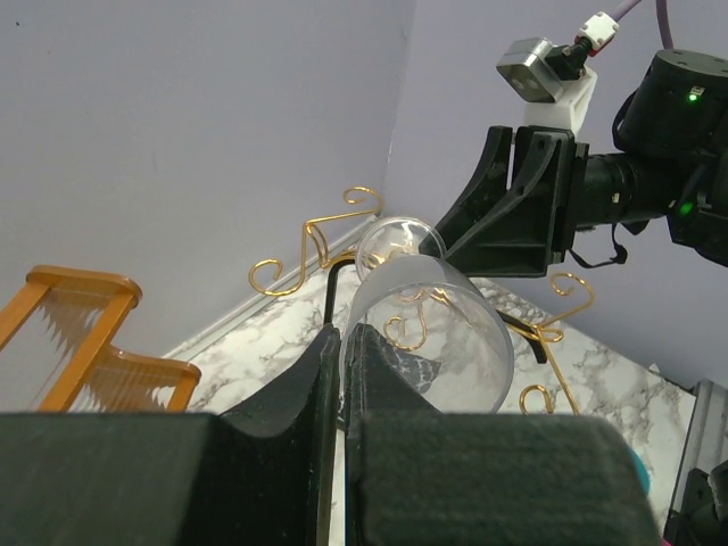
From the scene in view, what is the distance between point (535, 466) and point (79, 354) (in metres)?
0.443

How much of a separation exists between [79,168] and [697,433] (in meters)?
0.977

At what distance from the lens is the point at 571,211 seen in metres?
0.303

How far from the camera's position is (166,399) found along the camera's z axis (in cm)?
55.2

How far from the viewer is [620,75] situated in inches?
26.35

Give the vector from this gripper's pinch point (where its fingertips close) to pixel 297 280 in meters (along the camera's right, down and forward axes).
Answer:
(-0.134, -0.016, 0.744)

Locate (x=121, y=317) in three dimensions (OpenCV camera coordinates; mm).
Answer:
(-232, 36, 415)

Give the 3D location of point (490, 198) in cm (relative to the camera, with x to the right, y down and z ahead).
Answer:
(9.5, -6.3, 34.6)

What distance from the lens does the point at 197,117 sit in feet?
1.854

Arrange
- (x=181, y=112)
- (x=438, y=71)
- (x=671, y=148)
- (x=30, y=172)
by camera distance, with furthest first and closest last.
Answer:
(x=438, y=71) → (x=181, y=112) → (x=30, y=172) → (x=671, y=148)

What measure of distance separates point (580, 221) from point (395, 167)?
2.439 ft

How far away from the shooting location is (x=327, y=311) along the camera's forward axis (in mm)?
623

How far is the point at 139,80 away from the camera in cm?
48.4

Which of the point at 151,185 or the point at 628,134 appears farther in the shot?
the point at 151,185

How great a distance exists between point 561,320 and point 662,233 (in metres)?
0.259

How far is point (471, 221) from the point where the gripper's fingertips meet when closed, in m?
0.226

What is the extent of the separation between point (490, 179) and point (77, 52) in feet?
1.337

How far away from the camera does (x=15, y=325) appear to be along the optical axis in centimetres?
39.6

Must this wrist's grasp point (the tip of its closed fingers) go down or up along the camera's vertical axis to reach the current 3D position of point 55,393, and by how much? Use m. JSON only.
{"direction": "down", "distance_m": 0.073}

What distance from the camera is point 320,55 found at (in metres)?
0.679

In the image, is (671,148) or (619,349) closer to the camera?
(671,148)

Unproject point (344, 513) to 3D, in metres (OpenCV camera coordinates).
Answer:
(-0.003, 0.033, 0.062)

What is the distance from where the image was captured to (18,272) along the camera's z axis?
484 mm

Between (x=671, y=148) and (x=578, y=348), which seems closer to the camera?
(x=671, y=148)

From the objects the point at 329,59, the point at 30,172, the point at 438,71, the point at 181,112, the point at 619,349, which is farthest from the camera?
the point at 619,349

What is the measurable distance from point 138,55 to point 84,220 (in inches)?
7.67

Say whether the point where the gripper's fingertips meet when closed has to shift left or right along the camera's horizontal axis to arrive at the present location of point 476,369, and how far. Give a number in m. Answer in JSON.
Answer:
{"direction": "right", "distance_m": 0.048}
